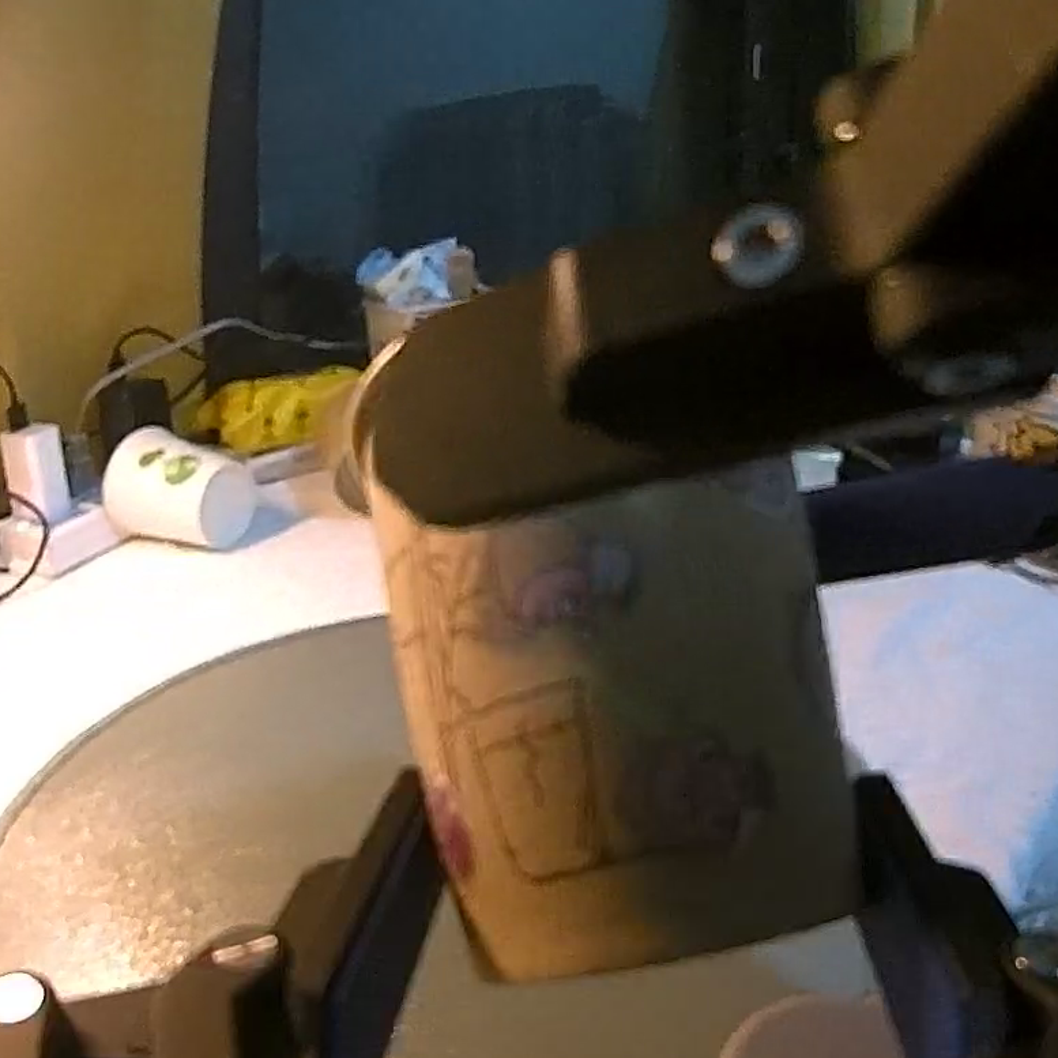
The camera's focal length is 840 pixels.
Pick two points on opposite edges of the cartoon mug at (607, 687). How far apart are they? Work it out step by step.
True size ~ 5.5 cm
Edge pixels: (409, 723), (825, 649)
Apparent size = sqrt((825 - 409)**2 + (723 - 649)**2) = 423 px
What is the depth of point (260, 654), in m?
0.349
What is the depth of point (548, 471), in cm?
6.1
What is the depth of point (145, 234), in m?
0.470
